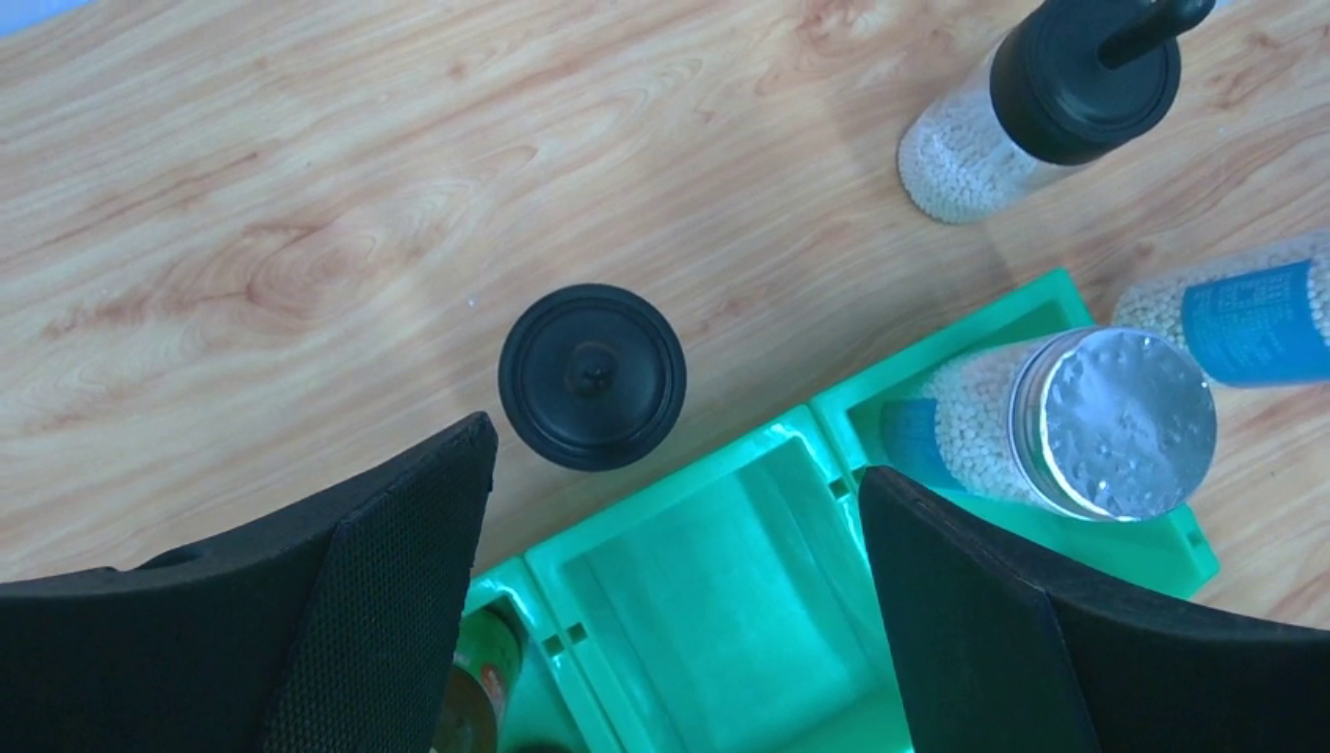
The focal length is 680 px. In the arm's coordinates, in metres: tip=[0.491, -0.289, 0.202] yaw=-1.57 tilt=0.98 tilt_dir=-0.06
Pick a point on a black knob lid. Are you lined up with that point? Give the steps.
Black knob lid: pixel (593, 375)
Spot straight below the gripper: (655, 462)
Offset right in the image ≈ -0.021 m
Offset up in the image ≈ 0.027 m
Image right, in the arm's axes = (cos(yaw), sin(yaw)) = (cos(-1.57), sin(-1.57)) = (0.001, -1.000)
Image up, in the arm's axes = (-sin(yaw), cos(yaw)) = (1.000, 0.001)
Move = offset right × image right + offset up × image up = -0.021 × (0.001, -1.000) + 0.027 × (1.000, 0.001) = (0.027, 0.021) m
Target = tip + move = (0.491, -0.289) + (0.027, 0.021) = (0.518, -0.268) m
Distance to move = √(0.027² + 0.021²) = 0.034 m
Lined up (within 0.02 m)? 0.034 ≥ 0.02, so no
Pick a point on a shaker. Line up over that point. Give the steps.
Shaker: pixel (1059, 422)
Spot straight below the gripper: (655, 462)
Offset right in the image ≈ 0.111 m
Offset up in the image ≈ 0.014 m
Image right, in the arm's axes = (cos(yaw), sin(yaw)) = (cos(-1.57), sin(-1.57)) = (0.001, -1.000)
Image up, in the arm's axes = (-sin(yaw), cos(yaw)) = (1.000, 0.001)
Move = offset right × image right + offset up × image up = 0.111 × (0.001, -1.000) + 0.014 × (1.000, 0.001) = (0.014, -0.111) m
Target = tip + move = (0.491, -0.289) + (0.014, -0.111) = (0.505, -0.400) m
Distance to move = √(0.014² + (-0.111)²) = 0.112 m
Lined up to begin with (within 0.02 m)? 0.112 ≥ 0.02, so no
